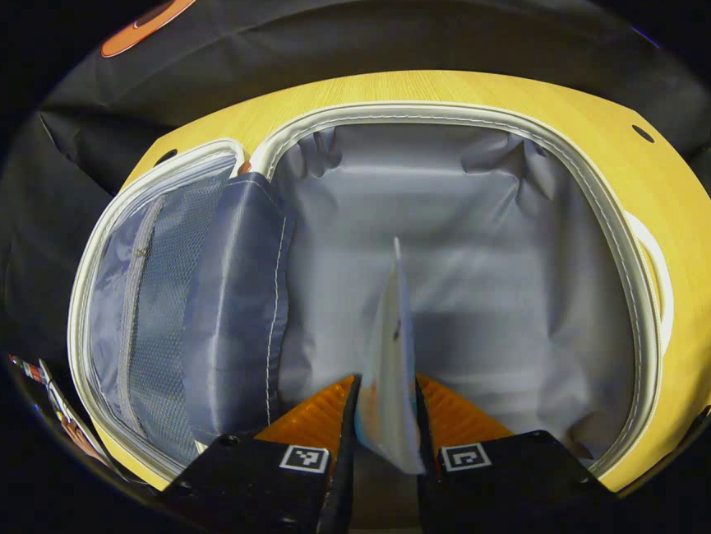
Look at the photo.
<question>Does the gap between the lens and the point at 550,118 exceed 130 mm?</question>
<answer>yep</answer>
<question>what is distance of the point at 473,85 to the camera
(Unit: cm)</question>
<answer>25.6 cm</answer>
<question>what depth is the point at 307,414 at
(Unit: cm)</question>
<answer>9.8 cm</answer>
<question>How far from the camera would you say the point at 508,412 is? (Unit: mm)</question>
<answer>112 mm</answer>
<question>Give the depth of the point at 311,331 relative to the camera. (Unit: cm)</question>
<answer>15.5 cm</answer>
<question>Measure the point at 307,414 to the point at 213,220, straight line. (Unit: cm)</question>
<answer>12.2 cm</answer>
